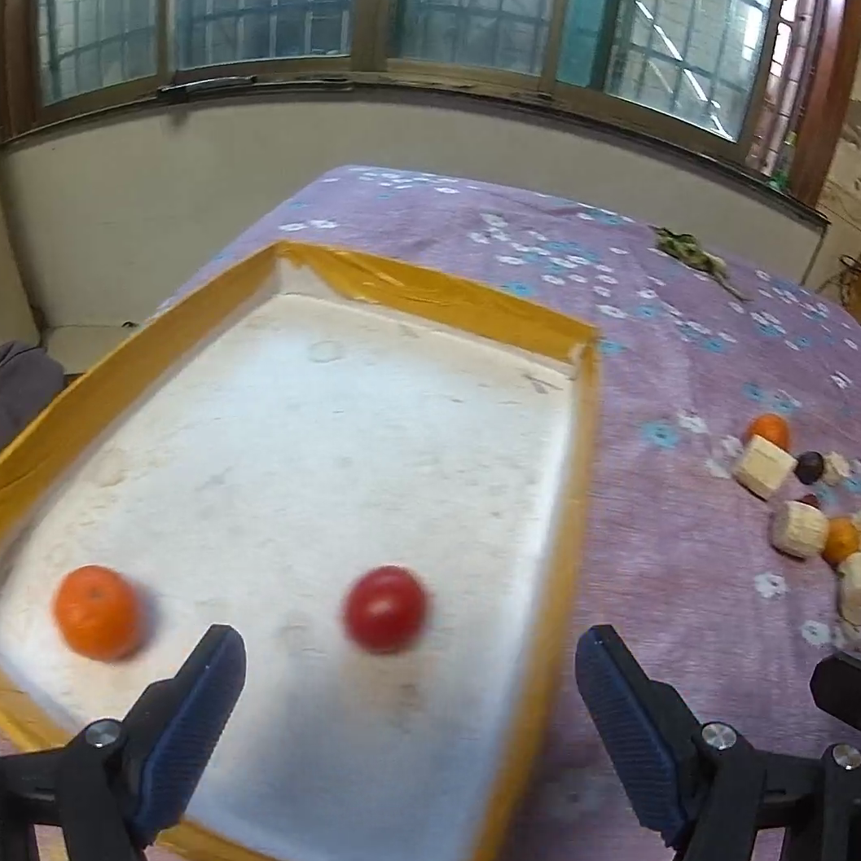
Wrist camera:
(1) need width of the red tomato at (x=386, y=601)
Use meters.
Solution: 0.028 m
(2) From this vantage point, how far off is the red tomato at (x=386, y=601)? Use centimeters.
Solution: 16.7 cm
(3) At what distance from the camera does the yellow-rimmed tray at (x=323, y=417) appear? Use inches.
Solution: 10.1 in
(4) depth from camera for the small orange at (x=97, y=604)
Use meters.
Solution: 0.146 m
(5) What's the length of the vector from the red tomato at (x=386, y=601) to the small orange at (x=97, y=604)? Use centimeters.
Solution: 10.2 cm
